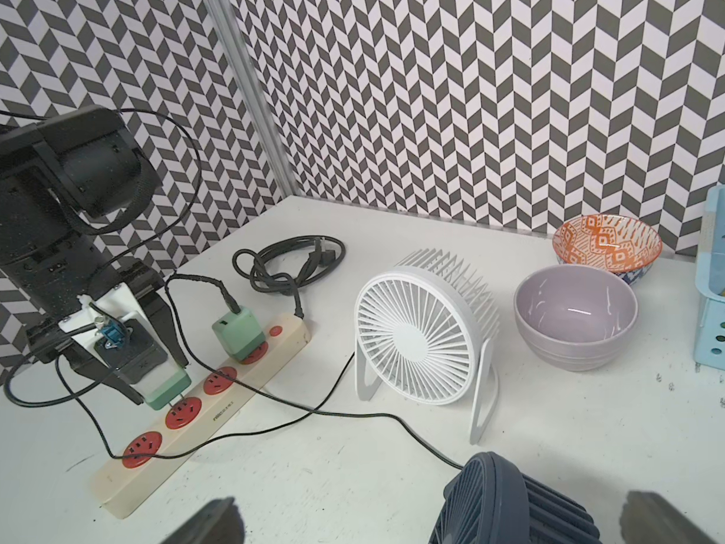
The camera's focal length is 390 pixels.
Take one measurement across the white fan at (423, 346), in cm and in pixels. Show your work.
Real span ≈ 12.3 cm
Edge pixels: (356, 346), (491, 346)
Apparent span = 491 − 356 = 135 px
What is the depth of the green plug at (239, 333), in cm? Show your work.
Real span ≈ 5.1 cm
Edge pixels: (226, 312), (251, 352)
Apparent span = √((251 − 226)² + (352 − 312)²) = 47 px
Distance from the camera = focal length × real span ÷ apparent span = 390 × 5.1 ÷ 47 = 42.3 cm
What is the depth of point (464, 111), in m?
0.563
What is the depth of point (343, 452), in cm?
37.2
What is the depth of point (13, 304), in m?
0.578
